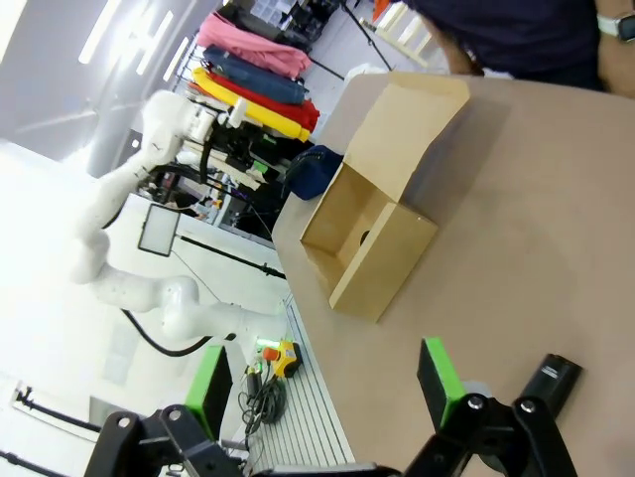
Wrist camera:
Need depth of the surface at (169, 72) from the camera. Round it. 555 centimetres
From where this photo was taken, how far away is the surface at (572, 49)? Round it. 39 centimetres
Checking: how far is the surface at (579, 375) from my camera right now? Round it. 25 centimetres
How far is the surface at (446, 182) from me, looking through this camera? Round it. 52 centimetres
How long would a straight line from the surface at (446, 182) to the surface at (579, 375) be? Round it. 35 centimetres
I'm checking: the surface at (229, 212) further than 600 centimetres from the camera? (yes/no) No
